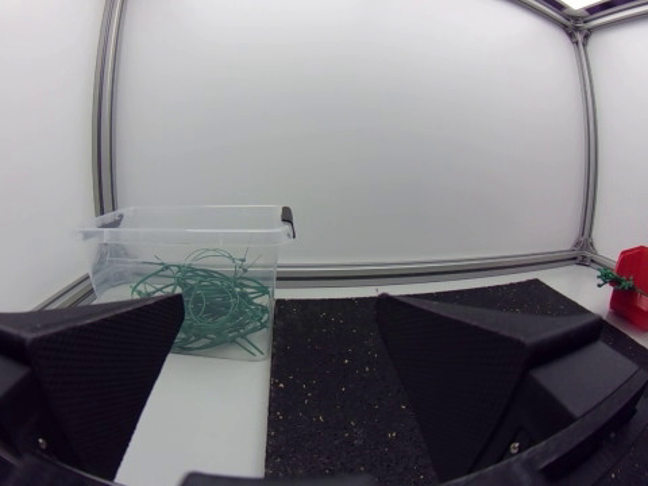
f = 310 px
> Next, the distance between pixel (417, 42) and pixel (178, 343). In cm, please. Number only.
72.5
> Next, the distance between pixel (313, 440) and pixel (258, 446). In cm, please. Number only.
5.0
> Next, the distance between pixel (116, 313) and pixel (359, 417). In cm, please. Number only.
27.1
> Pixel (417, 42) is how far from the camera in cm? Number only.
55.0
